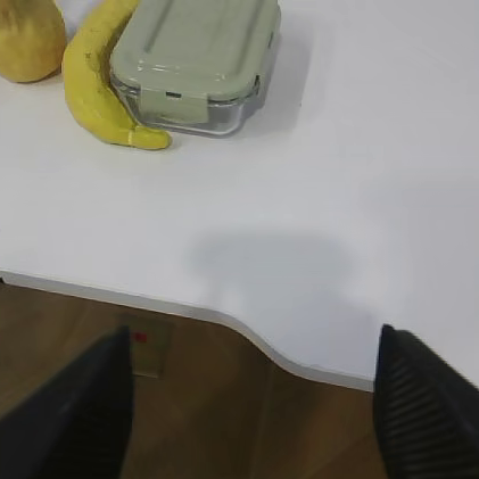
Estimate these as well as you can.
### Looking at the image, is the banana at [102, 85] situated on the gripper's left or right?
Left for the banana at [102, 85].

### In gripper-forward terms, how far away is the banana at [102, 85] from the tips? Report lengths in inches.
Approximately 12.2 inches.

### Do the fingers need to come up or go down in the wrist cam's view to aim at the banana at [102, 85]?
That's a move up.

